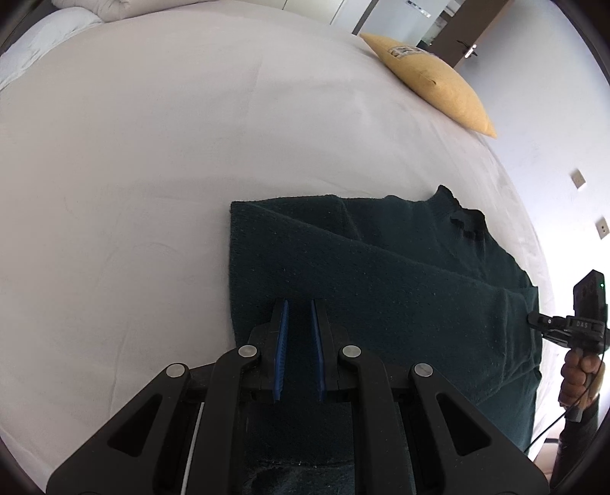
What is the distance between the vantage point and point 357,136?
0.269 meters

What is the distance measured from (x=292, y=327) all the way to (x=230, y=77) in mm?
303

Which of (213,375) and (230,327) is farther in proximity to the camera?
(230,327)

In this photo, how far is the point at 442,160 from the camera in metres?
0.349

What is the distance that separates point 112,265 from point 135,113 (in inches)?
6.40

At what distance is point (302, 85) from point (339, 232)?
0.261 metres

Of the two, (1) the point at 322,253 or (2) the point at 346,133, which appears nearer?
(1) the point at 322,253

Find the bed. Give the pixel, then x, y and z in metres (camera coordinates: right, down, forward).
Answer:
(153,152), at (-0.121, -0.079, 0.160)

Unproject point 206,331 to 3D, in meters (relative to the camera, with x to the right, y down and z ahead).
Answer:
(-0.052, 0.050, 0.124)

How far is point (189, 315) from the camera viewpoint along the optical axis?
0.405ft

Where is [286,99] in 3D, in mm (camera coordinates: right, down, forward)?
(-12, -189, 259)

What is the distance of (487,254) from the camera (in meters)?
0.266

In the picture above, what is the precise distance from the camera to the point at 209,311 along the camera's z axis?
0.425 feet

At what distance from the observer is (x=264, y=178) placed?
185 mm

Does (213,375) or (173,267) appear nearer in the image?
(213,375)

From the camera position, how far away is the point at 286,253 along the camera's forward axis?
0.146m

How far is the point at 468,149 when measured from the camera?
1.578ft

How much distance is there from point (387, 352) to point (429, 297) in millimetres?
65

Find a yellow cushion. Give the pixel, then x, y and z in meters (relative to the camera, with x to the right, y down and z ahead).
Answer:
[431, 84], at (0.367, -0.441, 0.446)
